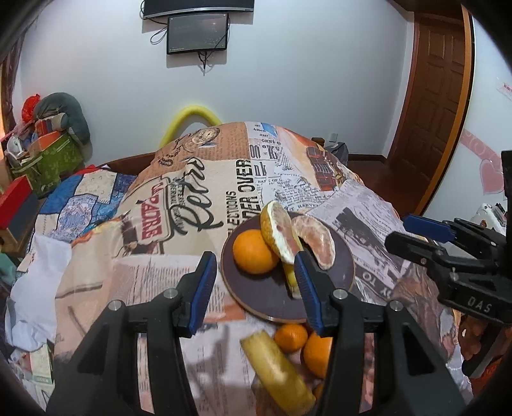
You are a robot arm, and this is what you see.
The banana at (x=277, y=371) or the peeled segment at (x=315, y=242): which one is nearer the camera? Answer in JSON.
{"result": "banana"}
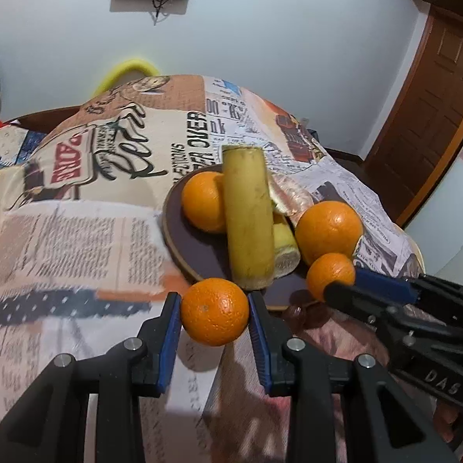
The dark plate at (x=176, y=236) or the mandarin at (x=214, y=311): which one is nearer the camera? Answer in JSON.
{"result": "mandarin"}
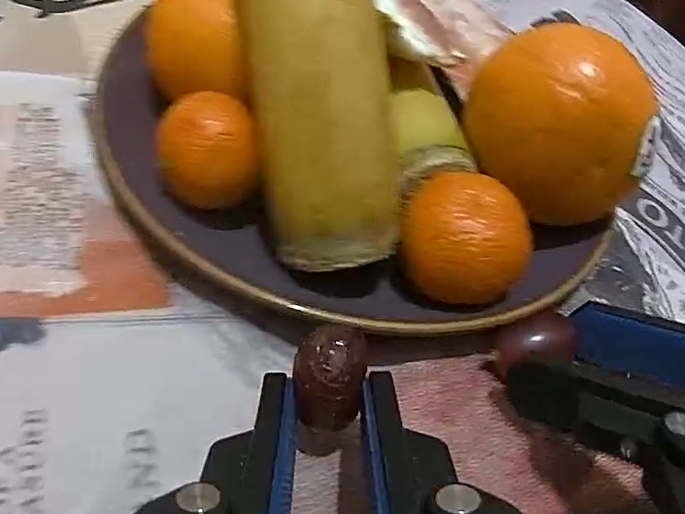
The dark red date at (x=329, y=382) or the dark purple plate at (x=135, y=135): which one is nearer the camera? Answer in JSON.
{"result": "dark red date"}
